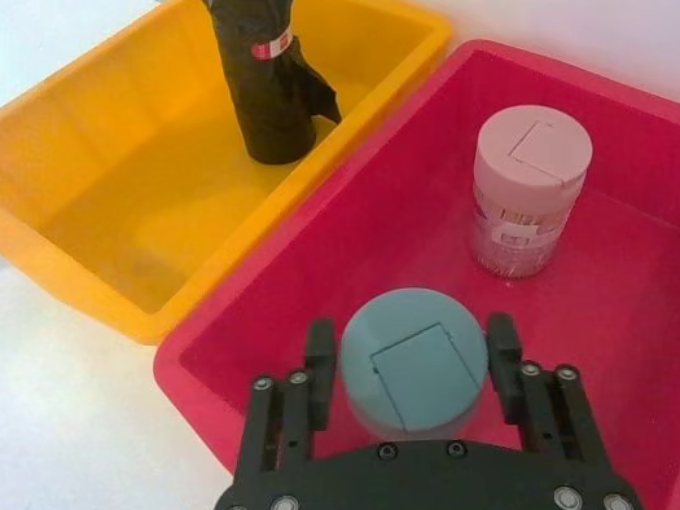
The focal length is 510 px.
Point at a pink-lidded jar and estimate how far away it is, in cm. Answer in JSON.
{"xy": [527, 188], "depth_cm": 21.4}
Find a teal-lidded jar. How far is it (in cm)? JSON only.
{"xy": [408, 368], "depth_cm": 16.1}
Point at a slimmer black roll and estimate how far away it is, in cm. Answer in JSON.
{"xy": [259, 33], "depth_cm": 25.3}
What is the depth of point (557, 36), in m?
0.297
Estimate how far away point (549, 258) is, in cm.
27.0
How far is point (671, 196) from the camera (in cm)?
27.8
